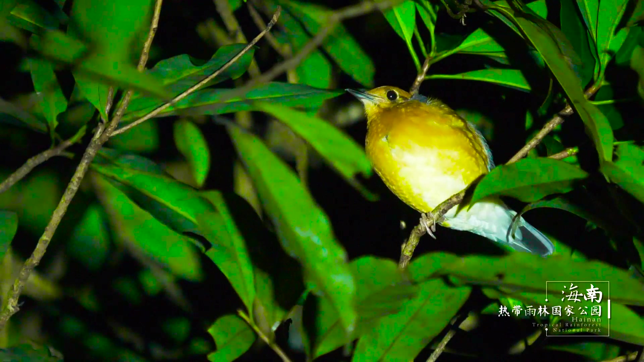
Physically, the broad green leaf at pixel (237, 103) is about 17.1 centimetres in length.
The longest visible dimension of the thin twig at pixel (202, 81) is 14.5 centimetres.
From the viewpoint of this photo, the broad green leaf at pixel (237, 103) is 56.5 centimetres away.
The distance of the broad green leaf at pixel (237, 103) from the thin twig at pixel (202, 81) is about 4.6 centimetres.
